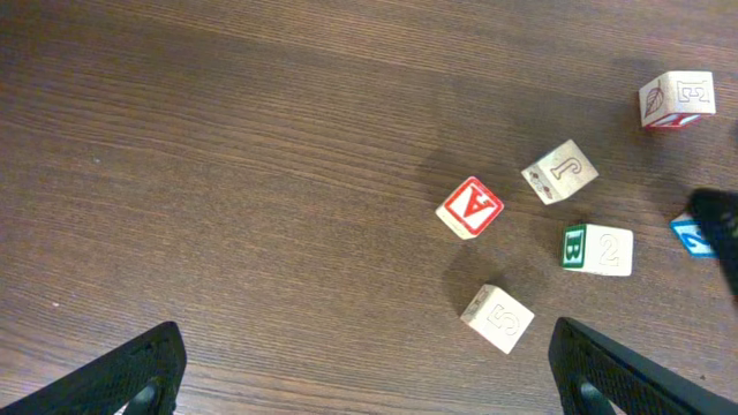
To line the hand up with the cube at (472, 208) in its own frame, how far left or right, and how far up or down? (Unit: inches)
The in-plane displacement from the gripper axis to the cube at (472, 208) amounts to 2.6 in to the right and 1.4 in down.

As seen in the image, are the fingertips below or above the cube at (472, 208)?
In the image, the fingertips are below the cube at (472, 208).

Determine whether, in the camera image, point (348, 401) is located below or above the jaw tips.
In the camera image, point (348, 401) is below the jaw tips.

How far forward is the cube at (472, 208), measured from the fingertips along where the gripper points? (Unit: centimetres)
The forward offset of the cube at (472, 208) from the gripper's fingertips along the gripper's axis is 14.9 cm.

